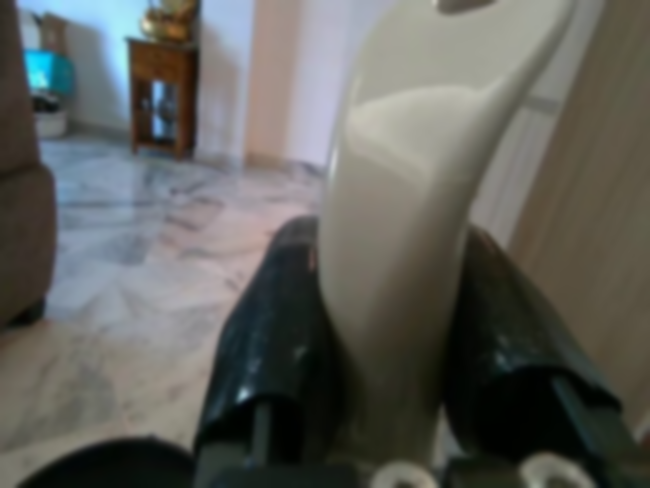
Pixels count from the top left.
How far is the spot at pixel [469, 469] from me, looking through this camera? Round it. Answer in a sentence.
I'd say 0.09 m.
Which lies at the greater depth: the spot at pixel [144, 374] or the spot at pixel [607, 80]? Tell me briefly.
Probably the spot at pixel [144, 374].
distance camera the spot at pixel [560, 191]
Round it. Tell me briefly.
Depth: 0.80 m.
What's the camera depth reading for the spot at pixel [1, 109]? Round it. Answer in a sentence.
I'd say 0.83 m.
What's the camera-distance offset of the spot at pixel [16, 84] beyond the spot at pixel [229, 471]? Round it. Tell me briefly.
By about 0.77 m.
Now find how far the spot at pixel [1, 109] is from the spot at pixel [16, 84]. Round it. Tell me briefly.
Around 0.07 m.
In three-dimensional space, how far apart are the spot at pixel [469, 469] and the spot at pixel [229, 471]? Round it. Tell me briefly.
Straight line: 0.05 m.
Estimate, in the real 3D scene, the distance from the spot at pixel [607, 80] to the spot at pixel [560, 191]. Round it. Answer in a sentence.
The distance is about 0.21 m.
